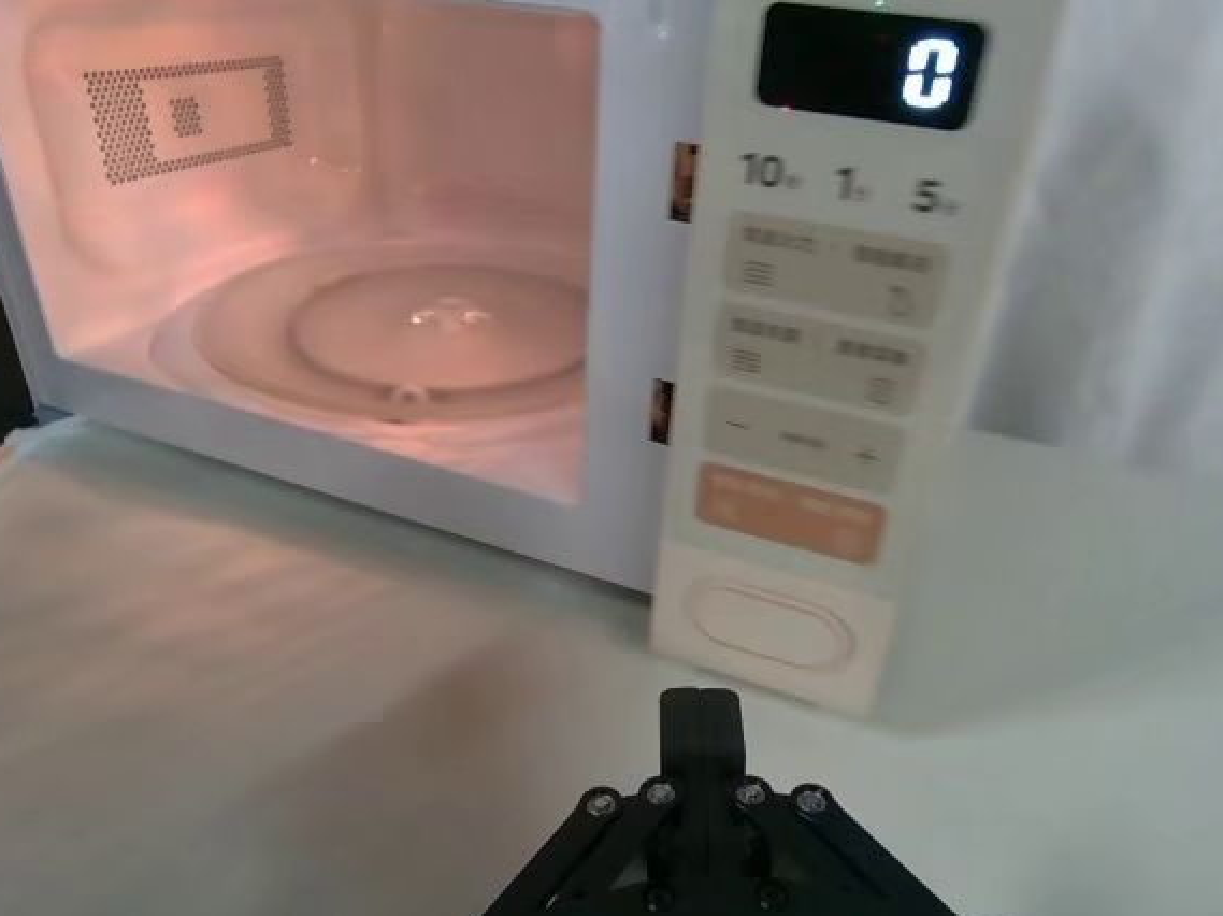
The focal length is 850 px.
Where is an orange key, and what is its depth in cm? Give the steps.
Position in the image: (789, 514)
Edge pixels: (697, 489), (882, 537)
Size in pixels = sqrt((882 - 697)^2 + (537 - 489)^2) = 191 px
True size ≈ 5.9 cm
Distance = focal length * true size / size in pixels = 850 * 5.9 / 191 = 26.3 cm
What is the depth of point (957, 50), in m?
0.194
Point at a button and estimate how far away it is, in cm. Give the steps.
Position in the image: (770, 624)
Edge pixels: (689, 599), (852, 653)
Size in pixels = sqrt((852 - 689)^2 + (653 - 599)^2) = 172 px
True size ≈ 5.7 cm
Distance = focal length * true size / size in pixels = 850 * 5.7 / 172 = 28.2 cm
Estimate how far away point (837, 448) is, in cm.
24.9
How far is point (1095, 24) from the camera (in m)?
0.470
